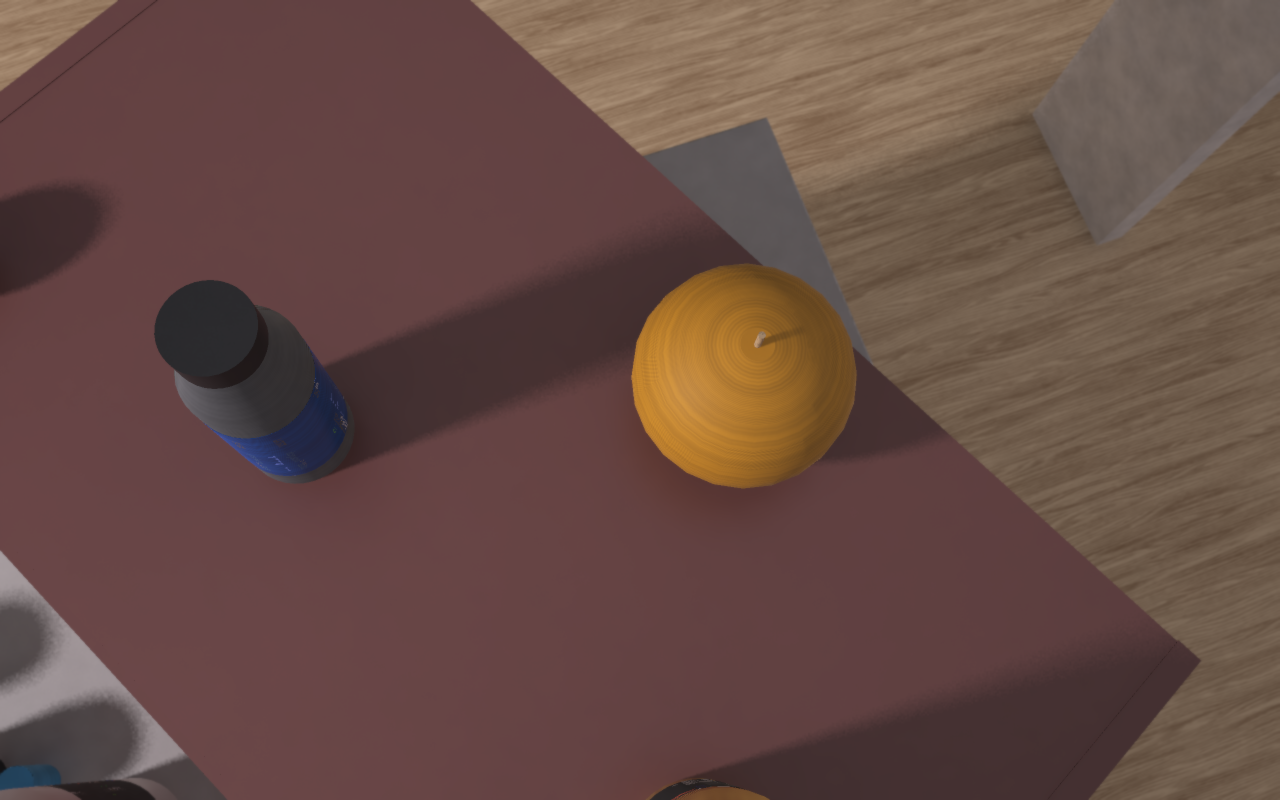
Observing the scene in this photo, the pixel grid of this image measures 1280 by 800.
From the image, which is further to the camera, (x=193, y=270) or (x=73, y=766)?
(x=73, y=766)

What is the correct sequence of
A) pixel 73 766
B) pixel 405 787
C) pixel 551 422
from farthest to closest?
pixel 73 766, pixel 551 422, pixel 405 787

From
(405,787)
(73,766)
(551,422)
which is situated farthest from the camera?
(73,766)

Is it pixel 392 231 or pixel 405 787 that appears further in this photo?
pixel 392 231

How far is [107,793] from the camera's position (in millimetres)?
734

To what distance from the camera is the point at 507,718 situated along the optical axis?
0.456 metres

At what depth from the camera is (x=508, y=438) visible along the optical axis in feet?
1.588

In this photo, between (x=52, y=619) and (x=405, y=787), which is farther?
(x=52, y=619)

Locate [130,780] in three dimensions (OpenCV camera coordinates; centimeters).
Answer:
(-33.6, 25.1, 80.7)

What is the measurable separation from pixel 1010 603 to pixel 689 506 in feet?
0.427

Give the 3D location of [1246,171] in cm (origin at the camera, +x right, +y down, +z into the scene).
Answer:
(85.4, -32.2, 172.6)

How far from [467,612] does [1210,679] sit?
4.428 ft

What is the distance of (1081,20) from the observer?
1.778 m

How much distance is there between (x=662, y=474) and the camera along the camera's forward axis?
19.03 inches

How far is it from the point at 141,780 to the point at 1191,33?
4.154 feet

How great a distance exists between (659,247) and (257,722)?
0.795ft

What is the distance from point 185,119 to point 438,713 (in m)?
0.268

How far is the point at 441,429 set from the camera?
1.587 ft

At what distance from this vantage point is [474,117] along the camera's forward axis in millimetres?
521

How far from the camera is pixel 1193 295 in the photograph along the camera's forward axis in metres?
1.671

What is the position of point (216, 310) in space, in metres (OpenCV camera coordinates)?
(-0.125, -0.026, 0.362)

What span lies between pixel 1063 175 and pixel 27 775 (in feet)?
4.763

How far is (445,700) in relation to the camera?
456 millimetres
